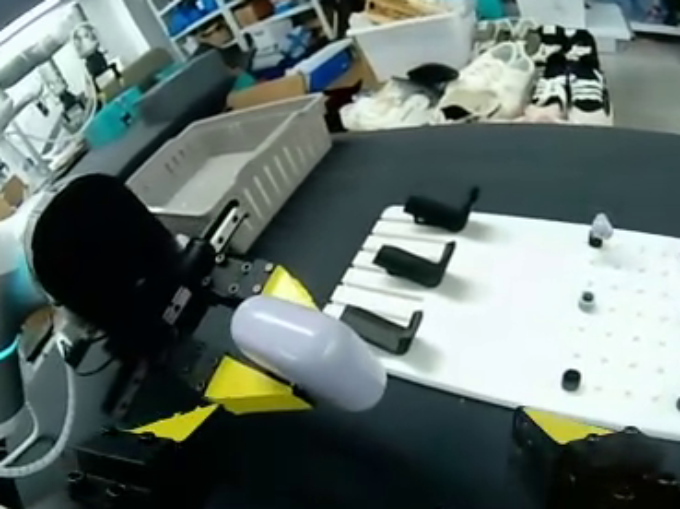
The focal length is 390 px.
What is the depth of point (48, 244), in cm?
13.1
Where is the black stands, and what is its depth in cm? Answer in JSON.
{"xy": [410, 262], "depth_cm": 29.2}
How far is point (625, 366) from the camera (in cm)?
20.2
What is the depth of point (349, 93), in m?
1.945
